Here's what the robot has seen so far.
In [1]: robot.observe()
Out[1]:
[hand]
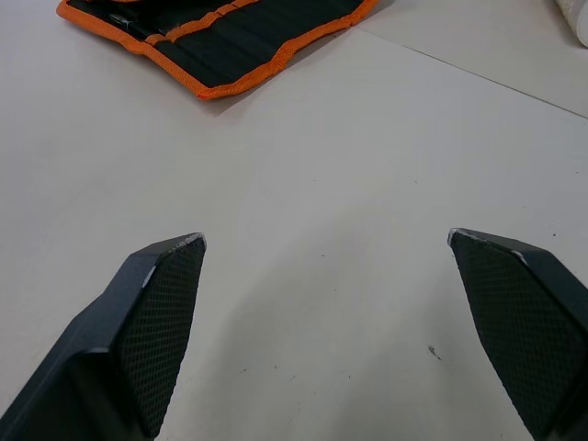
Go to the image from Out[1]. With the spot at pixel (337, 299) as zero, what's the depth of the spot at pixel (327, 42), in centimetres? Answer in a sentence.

From the viewpoint, the spot at pixel (327, 42) is farther than the spot at pixel (337, 299) by approximately 12.7cm.

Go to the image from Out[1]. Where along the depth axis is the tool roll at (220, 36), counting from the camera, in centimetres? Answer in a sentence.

Measured from the camera, the tool roll at (220, 36) is 24.5cm away.

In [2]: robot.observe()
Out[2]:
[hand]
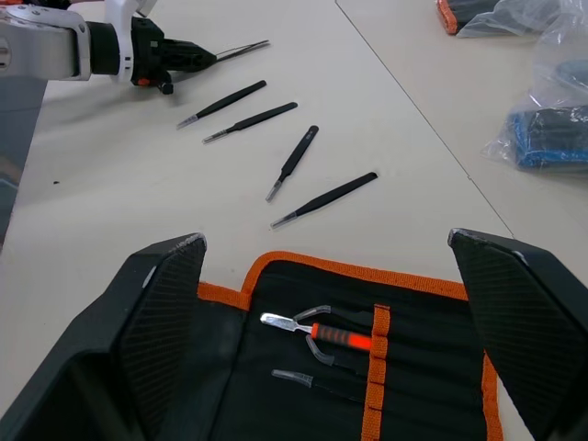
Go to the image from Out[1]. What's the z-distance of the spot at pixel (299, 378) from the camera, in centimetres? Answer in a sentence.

The distance between the lens and the spot at pixel (299, 378) is 12.1cm.

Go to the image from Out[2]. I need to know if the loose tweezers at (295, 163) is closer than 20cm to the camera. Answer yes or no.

No

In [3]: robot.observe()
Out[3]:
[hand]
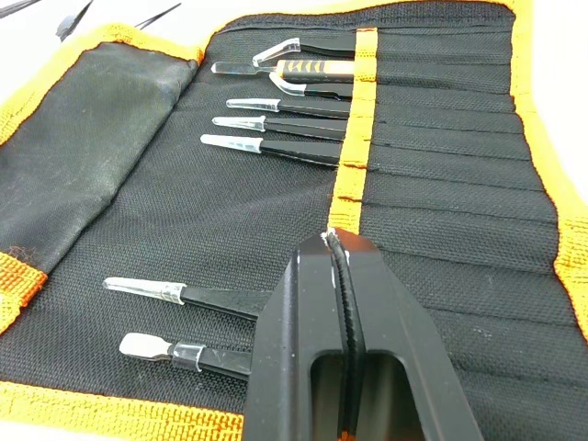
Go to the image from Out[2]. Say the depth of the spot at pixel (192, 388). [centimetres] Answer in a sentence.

The spot at pixel (192, 388) is at a depth of 21.5cm.

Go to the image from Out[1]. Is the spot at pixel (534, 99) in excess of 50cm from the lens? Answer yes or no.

No

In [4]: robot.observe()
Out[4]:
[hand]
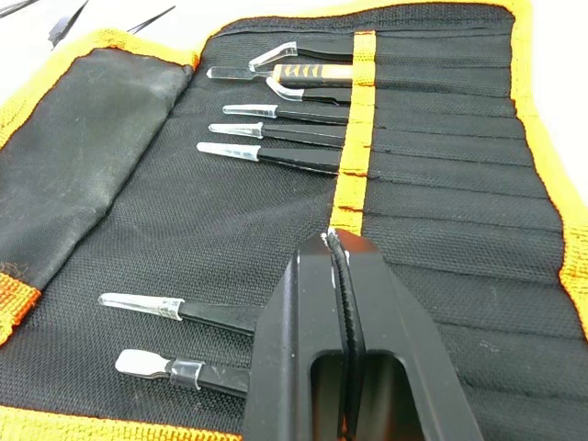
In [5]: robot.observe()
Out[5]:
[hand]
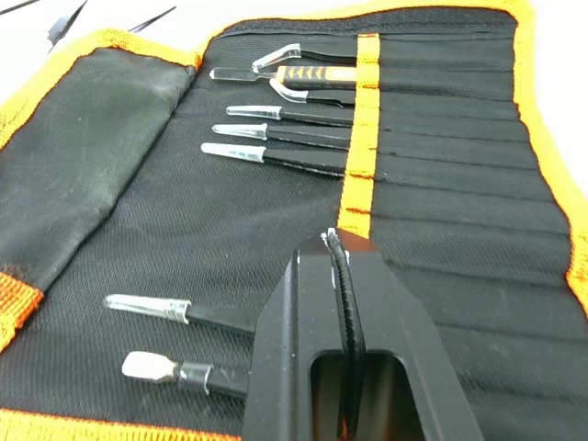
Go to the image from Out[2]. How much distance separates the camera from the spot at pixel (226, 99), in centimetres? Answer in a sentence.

The spot at pixel (226, 99) has a depth from the camera of 39.9cm.

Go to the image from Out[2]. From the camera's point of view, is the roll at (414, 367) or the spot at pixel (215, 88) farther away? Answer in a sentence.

Seen from the camera, of the spot at pixel (215, 88) and the roll at (414, 367) the further one is the spot at pixel (215, 88).

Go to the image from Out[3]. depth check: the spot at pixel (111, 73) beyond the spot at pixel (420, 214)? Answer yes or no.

Yes

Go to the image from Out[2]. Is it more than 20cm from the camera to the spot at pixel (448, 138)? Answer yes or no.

Yes

